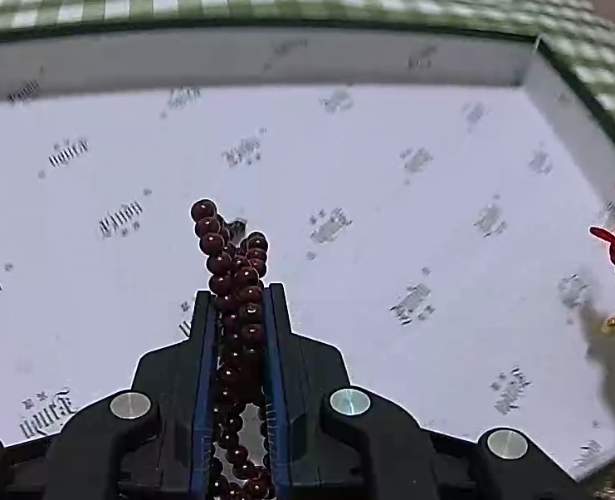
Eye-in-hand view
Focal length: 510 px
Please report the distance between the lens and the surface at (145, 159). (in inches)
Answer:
8 in
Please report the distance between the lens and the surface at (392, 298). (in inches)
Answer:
7 in
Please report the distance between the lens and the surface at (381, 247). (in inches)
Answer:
8 in
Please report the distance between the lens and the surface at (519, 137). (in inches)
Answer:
10 in
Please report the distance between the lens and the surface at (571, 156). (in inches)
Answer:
10 in
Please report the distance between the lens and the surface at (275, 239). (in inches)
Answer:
7 in
